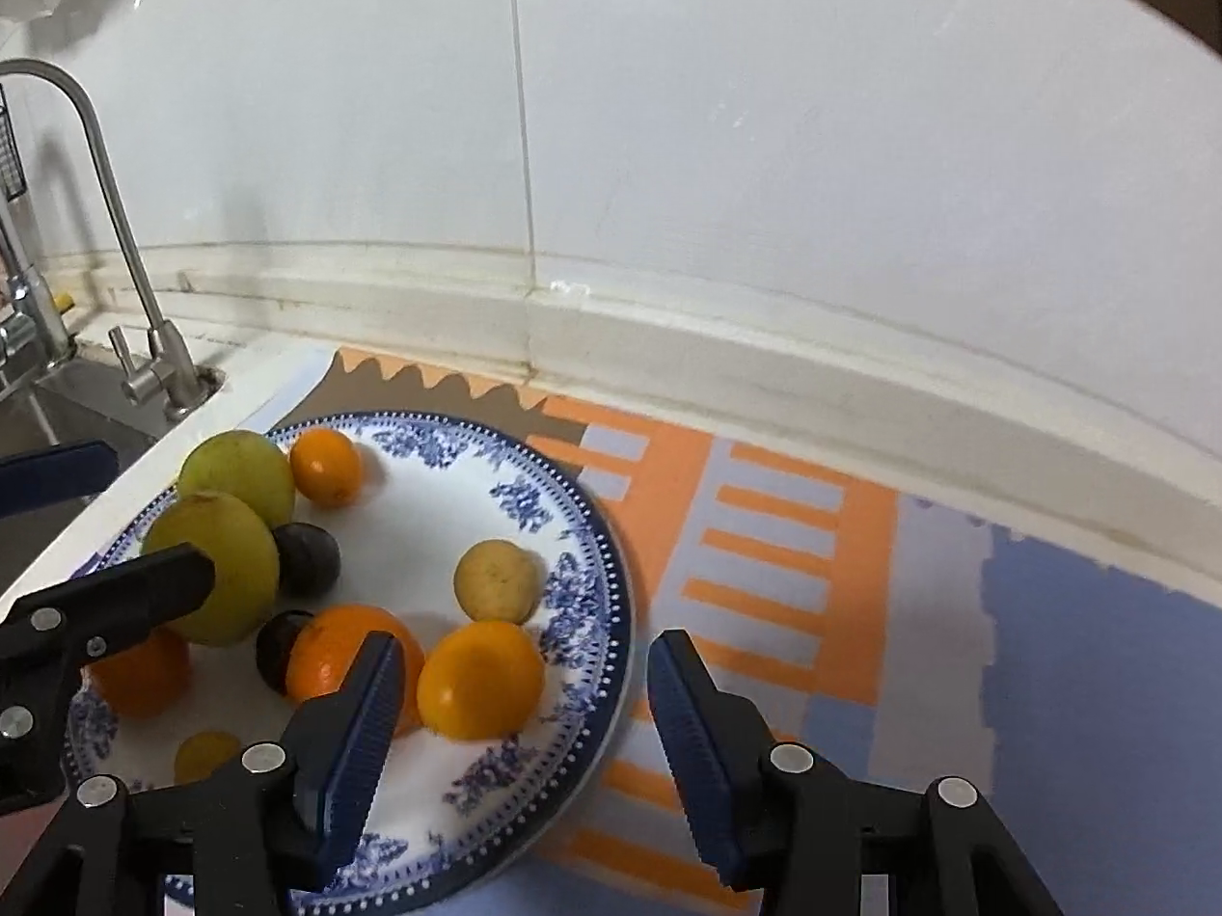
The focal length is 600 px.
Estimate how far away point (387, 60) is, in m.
0.237
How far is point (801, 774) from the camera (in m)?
0.070
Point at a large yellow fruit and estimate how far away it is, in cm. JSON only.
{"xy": [219, 523], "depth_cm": 16.5}
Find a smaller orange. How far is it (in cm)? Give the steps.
Pixel: (326, 462)
Endpoints: (318, 426), (334, 507)
Size in pixels = √((334 - 318)² + (507 - 426)²) = 83 px
True size ≈ 3.4 cm
Depth = focal length × true size / size in pixels = 600 × 3.4 / 83 = 24.6 cm
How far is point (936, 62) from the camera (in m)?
0.139
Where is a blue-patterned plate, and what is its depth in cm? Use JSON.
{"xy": [455, 810], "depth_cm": 14.2}
